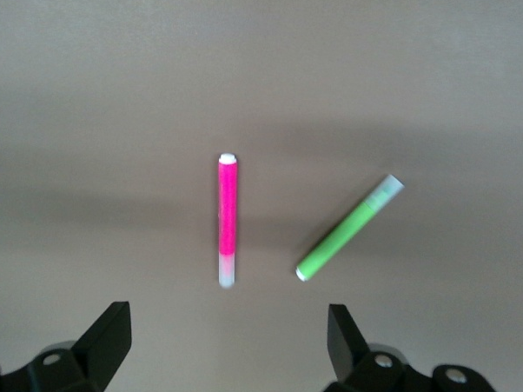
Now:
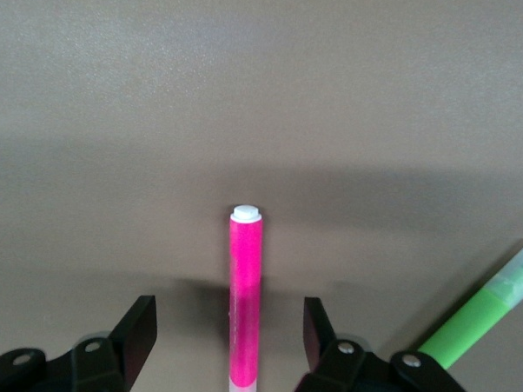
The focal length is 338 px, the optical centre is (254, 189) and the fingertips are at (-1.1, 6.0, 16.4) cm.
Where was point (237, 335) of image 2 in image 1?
[223, 229]
